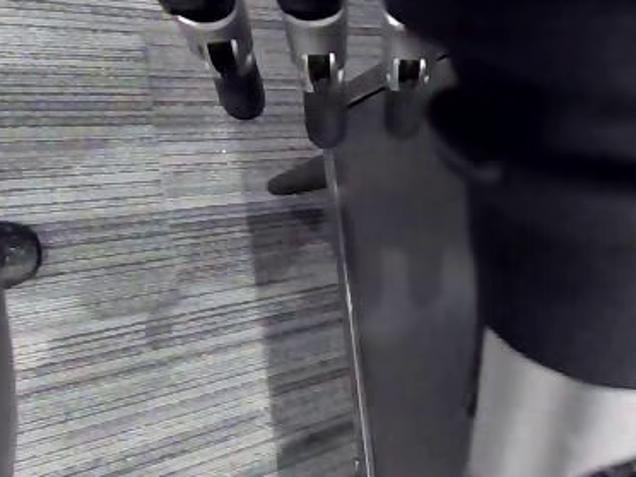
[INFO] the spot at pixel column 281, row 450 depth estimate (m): 0.612
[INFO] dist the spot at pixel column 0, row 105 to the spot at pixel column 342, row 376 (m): 0.450
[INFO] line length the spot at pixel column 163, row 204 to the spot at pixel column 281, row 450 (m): 0.303
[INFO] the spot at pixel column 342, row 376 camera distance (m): 0.640
